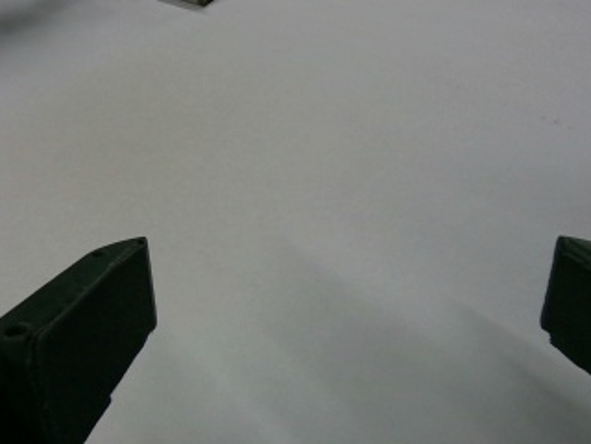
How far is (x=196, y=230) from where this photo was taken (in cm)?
17.3

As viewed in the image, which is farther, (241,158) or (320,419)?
(241,158)

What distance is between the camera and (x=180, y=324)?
147 mm

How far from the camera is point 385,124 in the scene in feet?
0.61

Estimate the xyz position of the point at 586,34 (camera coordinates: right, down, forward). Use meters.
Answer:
(0.147, -0.095, 0.196)

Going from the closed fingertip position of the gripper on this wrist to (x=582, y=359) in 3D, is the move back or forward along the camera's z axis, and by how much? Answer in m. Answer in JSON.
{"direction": "back", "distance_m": 0.033}

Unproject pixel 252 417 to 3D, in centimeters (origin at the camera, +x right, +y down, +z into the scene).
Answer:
(-1.3, 5.9, 12.2)

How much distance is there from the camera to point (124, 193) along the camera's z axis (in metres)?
0.20

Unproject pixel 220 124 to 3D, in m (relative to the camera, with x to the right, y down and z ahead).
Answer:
(-0.040, -0.052, 0.215)

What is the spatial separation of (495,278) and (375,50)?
0.15 m

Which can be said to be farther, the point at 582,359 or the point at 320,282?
the point at 320,282

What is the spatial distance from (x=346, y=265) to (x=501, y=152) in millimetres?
81

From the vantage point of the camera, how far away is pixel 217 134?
211 millimetres

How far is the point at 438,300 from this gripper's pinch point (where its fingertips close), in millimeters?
44

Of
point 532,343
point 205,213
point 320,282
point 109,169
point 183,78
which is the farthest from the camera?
point 183,78

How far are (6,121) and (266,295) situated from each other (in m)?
0.24

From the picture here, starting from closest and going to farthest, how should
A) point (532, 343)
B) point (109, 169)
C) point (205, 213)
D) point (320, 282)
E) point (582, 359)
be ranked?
1. point (582, 359)
2. point (532, 343)
3. point (320, 282)
4. point (205, 213)
5. point (109, 169)

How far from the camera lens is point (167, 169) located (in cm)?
20.2

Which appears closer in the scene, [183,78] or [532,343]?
[532,343]

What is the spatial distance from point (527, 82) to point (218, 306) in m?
0.17

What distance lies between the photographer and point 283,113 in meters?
0.21

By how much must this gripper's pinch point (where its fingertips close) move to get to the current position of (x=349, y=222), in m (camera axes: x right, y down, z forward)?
(0.009, -0.006, 0.045)

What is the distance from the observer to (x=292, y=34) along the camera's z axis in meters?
0.26

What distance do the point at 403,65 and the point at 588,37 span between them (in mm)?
91

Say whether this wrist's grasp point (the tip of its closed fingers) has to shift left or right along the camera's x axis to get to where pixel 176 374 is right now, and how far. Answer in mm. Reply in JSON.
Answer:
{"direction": "left", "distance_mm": 53}

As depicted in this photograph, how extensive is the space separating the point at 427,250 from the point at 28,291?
16.4cm

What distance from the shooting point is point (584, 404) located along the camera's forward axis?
0.10 metres
